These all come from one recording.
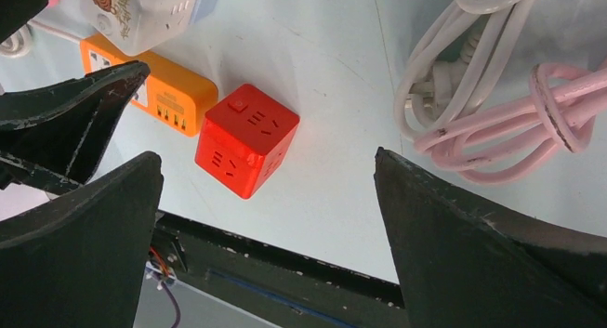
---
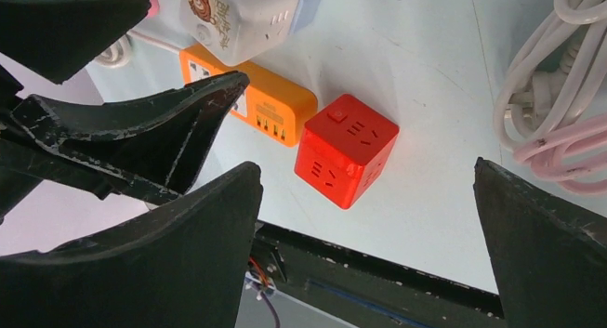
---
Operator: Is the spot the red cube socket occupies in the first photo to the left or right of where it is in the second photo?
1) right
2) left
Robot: 2
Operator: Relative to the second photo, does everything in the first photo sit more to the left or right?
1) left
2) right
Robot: 1
